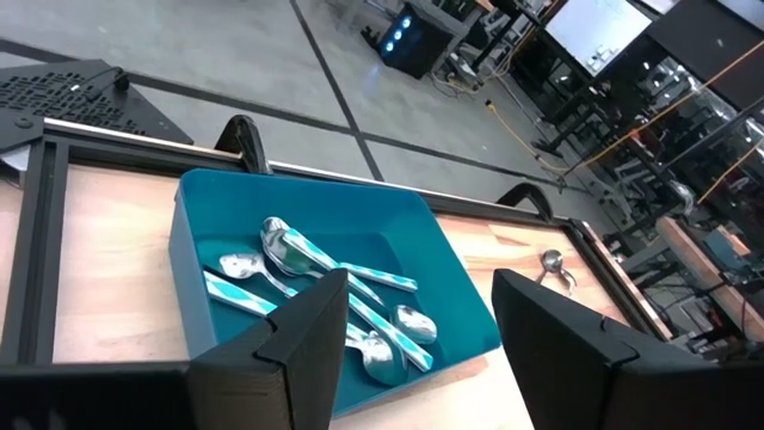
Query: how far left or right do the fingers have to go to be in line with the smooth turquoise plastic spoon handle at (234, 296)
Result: Left 4.9 in.
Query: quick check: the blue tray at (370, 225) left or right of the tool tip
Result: Left.
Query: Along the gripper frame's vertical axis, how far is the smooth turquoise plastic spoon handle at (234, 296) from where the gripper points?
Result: Down 3.9 in.
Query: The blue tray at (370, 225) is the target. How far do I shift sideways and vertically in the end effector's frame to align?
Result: Left 1.1 in, down 3.9 in.
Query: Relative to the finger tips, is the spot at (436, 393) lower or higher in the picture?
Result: Lower.
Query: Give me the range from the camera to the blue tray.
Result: Approx. 17.0 in.
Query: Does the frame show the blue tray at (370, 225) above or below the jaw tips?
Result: Above.
